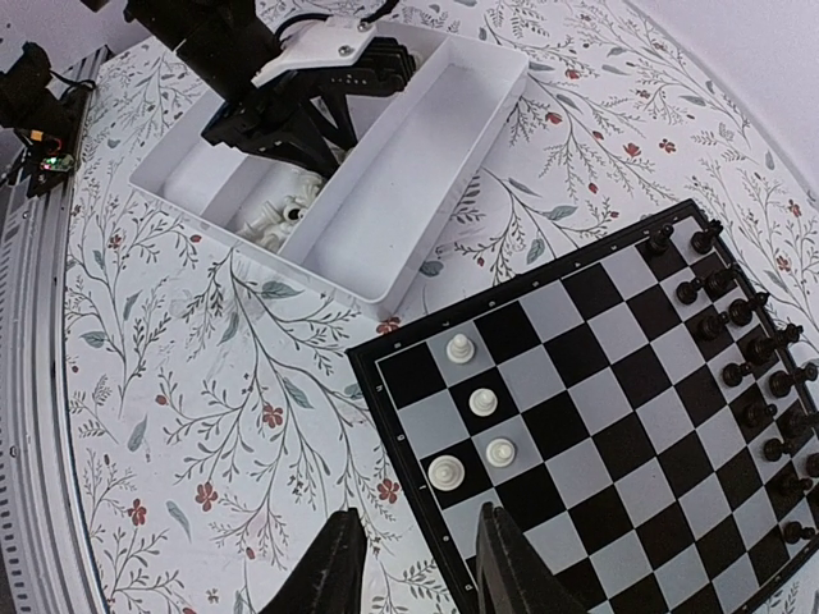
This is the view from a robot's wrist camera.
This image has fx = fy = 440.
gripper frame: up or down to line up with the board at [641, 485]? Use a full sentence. In the gripper frame, the vertical direction toward the board at [641, 485] is down.
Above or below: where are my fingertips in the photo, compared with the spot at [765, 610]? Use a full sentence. The fingertips appear above the spot at [765, 610] in the photo.
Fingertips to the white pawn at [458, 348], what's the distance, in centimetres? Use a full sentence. The white pawn at [458, 348] sits 16.2 cm from the gripper's fingertips.
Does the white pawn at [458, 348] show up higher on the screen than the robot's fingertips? Yes.
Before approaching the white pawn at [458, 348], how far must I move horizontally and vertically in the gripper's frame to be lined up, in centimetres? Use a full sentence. To center the white pawn at [458, 348] on the tool axis, the gripper moves 2.7 cm to the right and 4.3 cm down.
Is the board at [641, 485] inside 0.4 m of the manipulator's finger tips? Yes.
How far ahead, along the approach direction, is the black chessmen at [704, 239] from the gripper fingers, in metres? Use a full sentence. Along the tool axis, the black chessmen at [704, 239] sits beyond the tool tip by 0.191 m.
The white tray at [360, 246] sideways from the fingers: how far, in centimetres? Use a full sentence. With respect to the gripper tips, the lateral displacement of the white tray at [360, 246] is 3.6 cm to the left.
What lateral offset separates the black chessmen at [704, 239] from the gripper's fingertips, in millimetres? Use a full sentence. The left-right offset of the black chessmen at [704, 239] with respect to the end effector is 207 mm to the right.
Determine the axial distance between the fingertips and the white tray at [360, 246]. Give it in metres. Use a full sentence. Moving straight along its axis, the tool tip reaches the level of the white tray at [360, 246] after 0.232 m.
